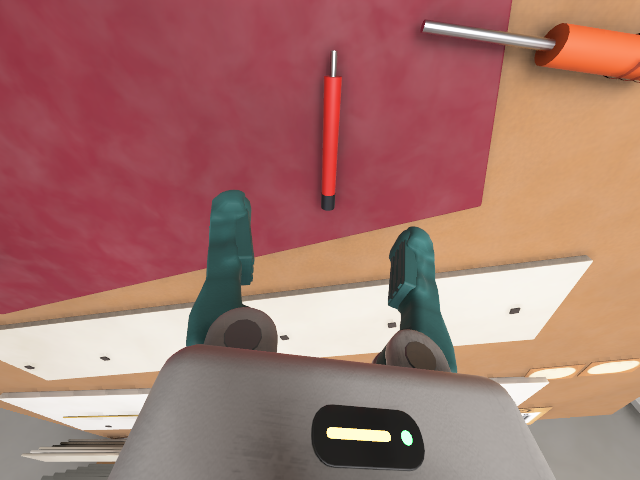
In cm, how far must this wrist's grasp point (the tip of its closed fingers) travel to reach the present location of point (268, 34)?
18.8

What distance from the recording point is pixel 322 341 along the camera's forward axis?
0.52 meters

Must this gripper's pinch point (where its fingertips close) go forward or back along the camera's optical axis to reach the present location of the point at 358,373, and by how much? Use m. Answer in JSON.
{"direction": "back", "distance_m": 0.076}

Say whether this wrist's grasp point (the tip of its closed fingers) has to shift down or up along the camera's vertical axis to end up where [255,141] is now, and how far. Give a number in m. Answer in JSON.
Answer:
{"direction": "up", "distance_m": 0.098}

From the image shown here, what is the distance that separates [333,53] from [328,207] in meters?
0.15

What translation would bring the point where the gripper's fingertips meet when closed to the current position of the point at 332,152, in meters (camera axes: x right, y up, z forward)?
(0.010, 0.083, 0.126)

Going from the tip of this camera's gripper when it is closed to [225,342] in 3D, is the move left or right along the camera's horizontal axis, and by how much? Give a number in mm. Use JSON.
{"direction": "left", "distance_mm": 26}

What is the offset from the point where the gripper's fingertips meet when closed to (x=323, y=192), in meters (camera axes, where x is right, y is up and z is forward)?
(0.001, 0.048, 0.159)

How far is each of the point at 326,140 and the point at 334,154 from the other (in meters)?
0.02

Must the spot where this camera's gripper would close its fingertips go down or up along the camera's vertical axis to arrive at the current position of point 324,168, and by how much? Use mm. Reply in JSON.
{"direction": "up", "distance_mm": 71}

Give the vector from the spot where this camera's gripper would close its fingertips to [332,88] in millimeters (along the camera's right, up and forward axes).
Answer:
(8, 127, 90)

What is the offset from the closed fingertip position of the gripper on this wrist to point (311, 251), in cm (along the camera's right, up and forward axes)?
(-1.6, -2.5, 24.7)

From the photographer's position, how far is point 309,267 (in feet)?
1.29

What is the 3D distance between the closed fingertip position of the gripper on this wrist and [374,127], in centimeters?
17.5

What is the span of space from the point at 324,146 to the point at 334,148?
0.034 ft

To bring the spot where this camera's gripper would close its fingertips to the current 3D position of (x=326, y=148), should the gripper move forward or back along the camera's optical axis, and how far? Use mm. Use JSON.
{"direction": "forward", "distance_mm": 125}

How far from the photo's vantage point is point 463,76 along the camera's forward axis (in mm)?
220

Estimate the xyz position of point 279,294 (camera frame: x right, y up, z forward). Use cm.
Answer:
(-7.1, -9.6, 42.6)

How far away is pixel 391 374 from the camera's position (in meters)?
0.05

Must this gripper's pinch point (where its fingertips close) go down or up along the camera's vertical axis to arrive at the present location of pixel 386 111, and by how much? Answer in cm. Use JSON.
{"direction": "up", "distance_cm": 12.0}
